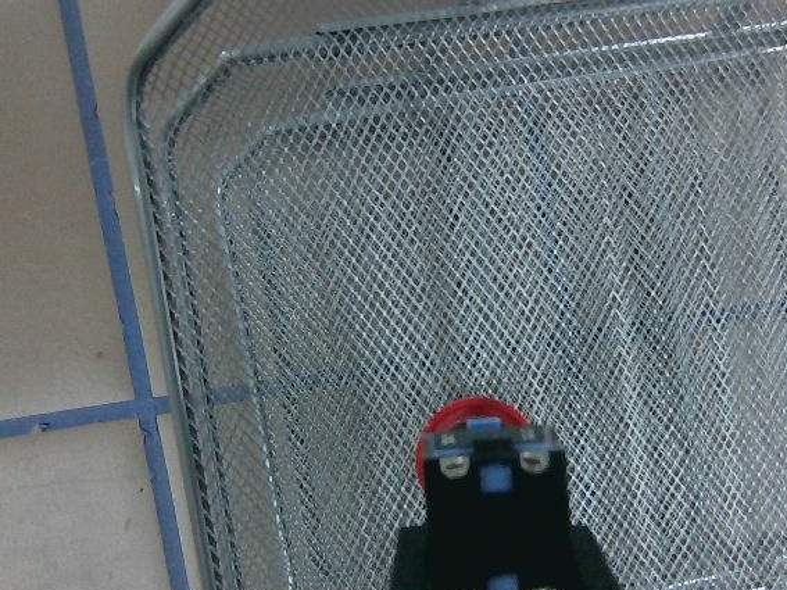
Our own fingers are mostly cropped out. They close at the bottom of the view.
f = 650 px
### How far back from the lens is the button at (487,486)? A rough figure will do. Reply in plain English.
The button at (487,486) has a depth from the camera of 0.13 m.

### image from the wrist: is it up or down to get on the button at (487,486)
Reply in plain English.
In the gripper's camera frame, the direction toward the button at (487,486) is up.

